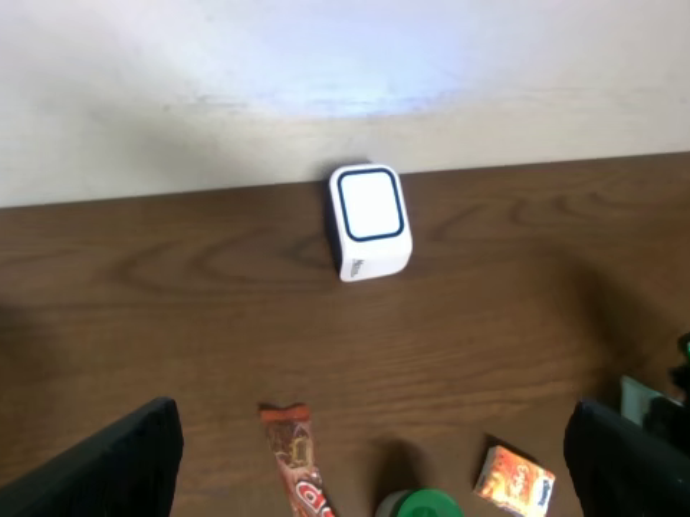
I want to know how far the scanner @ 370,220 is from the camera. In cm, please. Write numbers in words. fifty-five centimetres
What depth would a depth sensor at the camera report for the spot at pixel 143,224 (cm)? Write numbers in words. fifty-seven centimetres
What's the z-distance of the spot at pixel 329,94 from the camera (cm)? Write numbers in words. fifty-one centimetres
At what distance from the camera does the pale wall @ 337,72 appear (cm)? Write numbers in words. forty-nine centimetres
